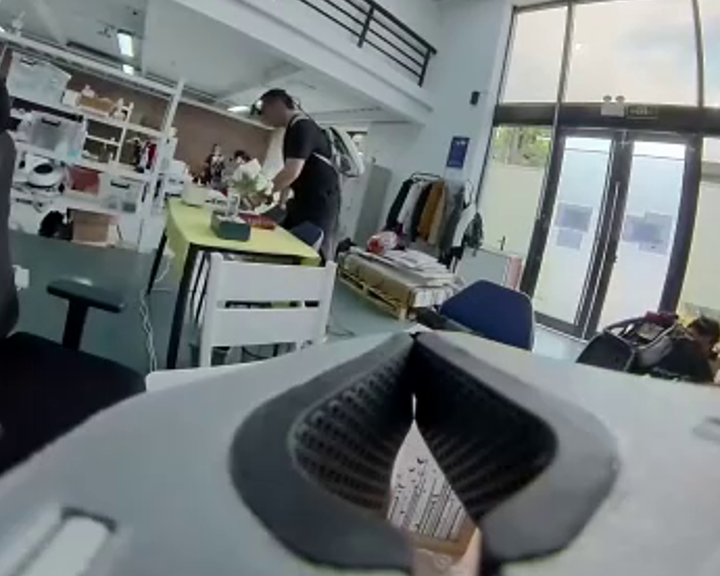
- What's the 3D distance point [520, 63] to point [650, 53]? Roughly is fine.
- approx. 1.7 m
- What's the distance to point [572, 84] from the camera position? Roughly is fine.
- approx. 2.7 m
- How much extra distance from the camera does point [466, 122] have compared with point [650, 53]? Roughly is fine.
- approx. 1.7 m
